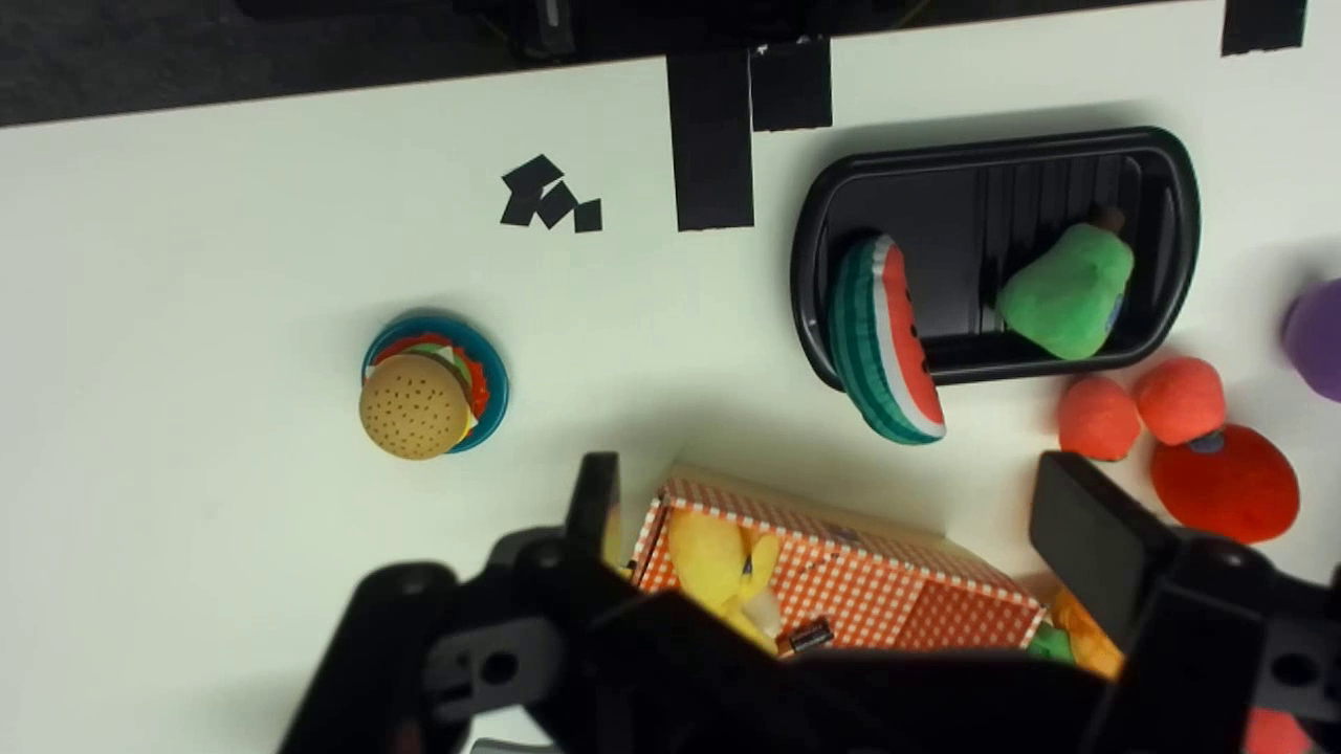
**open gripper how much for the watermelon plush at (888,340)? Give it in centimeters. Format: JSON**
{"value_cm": 5.2}

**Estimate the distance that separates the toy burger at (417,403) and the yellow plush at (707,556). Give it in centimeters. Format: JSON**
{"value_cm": 21.2}

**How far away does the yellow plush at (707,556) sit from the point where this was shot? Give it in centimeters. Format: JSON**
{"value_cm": 51.5}

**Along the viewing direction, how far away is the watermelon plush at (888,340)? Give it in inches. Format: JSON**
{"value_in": 17.8}

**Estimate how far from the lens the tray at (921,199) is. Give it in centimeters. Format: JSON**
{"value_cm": 49.5}

